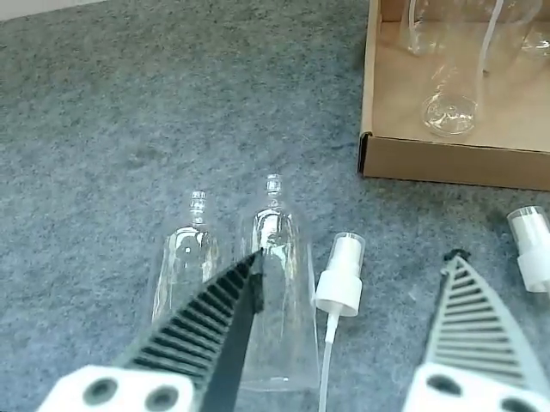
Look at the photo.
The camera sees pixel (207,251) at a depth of 8.6 in.
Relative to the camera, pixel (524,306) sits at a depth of 7.7 in.
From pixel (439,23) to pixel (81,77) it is 11.4 in.
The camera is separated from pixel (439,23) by 11.7 in.
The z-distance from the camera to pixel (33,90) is 12.7 in.
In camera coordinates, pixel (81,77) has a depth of 12.7 in.
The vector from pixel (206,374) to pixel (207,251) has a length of 5.4 in.
